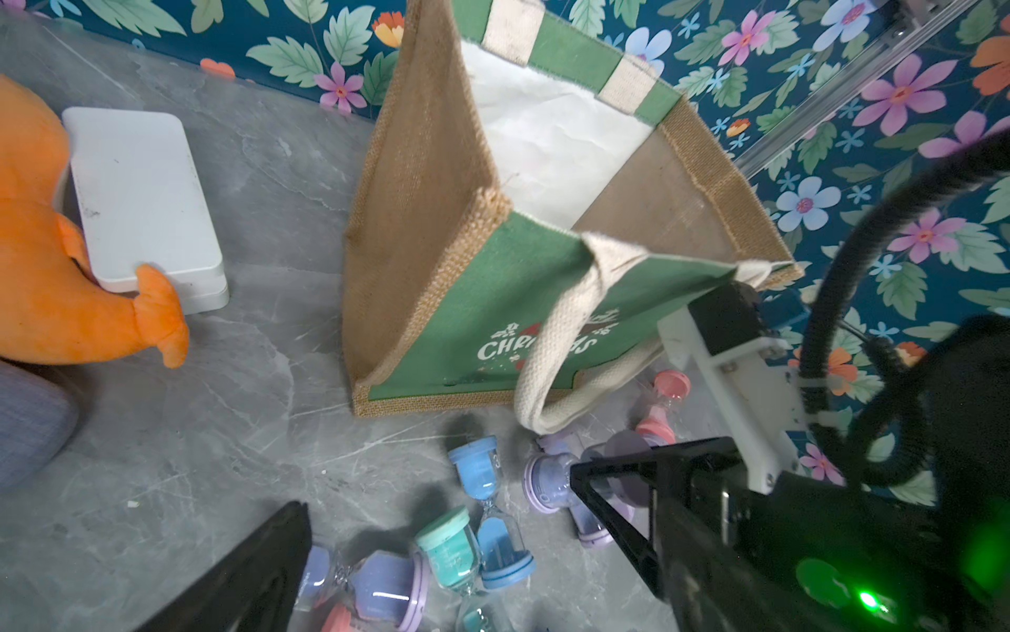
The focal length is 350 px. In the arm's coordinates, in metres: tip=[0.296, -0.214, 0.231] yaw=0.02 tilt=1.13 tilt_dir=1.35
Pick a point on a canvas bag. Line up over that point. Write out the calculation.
Canvas bag: pixel (489, 288)
Going straight down, the gripper lands at: (352, 555)
Offset right in the image ≈ 0.008 m
Offset up in the image ≈ 0.089 m
Image right, in the arm's axes = (cos(yaw), sin(yaw)) = (cos(0.02), sin(0.02)) = (1.000, 0.020)
Image up, in the arm's axes = (-sin(yaw), cos(yaw)) = (-0.020, 1.000)
Move = offset right × image right + offset up × image up = 0.008 × (1.000, 0.020) + 0.089 × (-0.020, 1.000) = (0.006, 0.089) m
Target = tip + move = (0.296, -0.214) + (0.006, 0.089) = (0.302, -0.125) m
Distance to move = √(0.006² + 0.089²) = 0.089 m
Lined up to begin with (within 0.02 m)? 0.089 ≥ 0.02, so no
